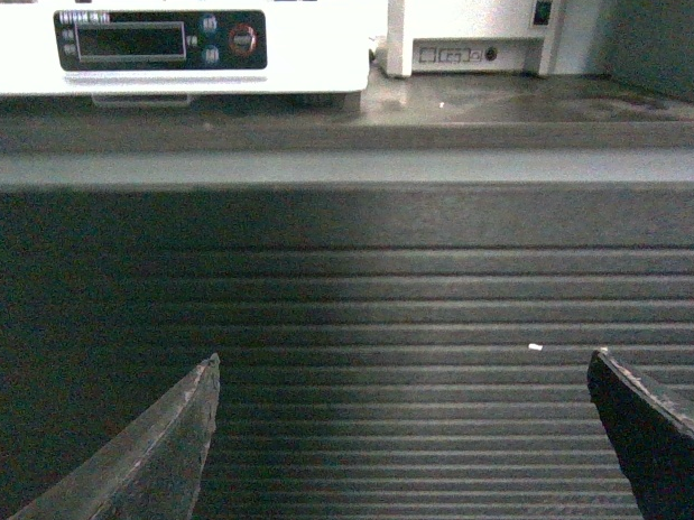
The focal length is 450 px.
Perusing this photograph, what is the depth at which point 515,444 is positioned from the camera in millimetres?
410

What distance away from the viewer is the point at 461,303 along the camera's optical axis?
34.3 centimetres

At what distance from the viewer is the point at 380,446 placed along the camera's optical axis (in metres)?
0.417

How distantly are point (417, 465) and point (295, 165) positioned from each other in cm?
30.4

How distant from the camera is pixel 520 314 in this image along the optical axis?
344mm

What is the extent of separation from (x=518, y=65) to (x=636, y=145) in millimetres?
246

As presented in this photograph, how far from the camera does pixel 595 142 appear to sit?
302mm

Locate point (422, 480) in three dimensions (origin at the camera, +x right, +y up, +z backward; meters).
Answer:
(0.074, -0.216, -0.438)

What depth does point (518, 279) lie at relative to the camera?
1.097ft

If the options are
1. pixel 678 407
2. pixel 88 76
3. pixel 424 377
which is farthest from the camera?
pixel 424 377

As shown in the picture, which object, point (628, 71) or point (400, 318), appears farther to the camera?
point (628, 71)

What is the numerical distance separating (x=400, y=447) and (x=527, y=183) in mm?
262

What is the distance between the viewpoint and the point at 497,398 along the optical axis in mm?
385

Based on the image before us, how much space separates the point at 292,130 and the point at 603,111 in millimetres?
226

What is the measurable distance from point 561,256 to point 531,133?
0.089 metres

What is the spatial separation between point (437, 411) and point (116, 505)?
36.3 cm

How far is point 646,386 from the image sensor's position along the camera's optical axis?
83 mm

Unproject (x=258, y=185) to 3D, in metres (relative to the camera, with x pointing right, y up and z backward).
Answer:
(-0.059, 0.050, -0.307)

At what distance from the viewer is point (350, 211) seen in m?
0.313

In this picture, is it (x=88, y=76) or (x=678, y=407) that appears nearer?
(x=678, y=407)

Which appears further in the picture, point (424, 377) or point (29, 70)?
point (424, 377)

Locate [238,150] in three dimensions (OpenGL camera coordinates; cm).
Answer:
(-7.2, 7.2, -30.4)

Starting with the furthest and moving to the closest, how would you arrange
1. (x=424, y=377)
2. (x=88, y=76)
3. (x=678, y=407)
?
(x=424, y=377), (x=88, y=76), (x=678, y=407)
